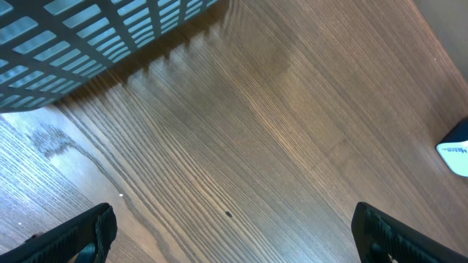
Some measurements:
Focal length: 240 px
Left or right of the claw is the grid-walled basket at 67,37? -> left
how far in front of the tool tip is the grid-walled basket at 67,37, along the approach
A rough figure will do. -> 5 in
